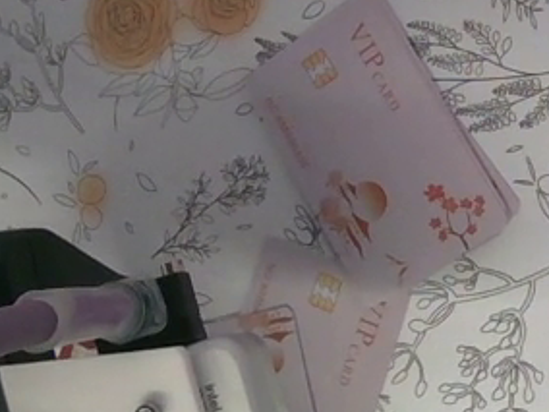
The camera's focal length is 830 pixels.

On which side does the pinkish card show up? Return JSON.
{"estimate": "right"}
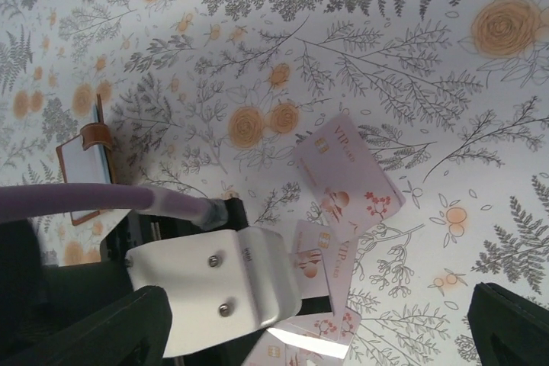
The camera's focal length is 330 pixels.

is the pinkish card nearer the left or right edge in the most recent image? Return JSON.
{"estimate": "right"}
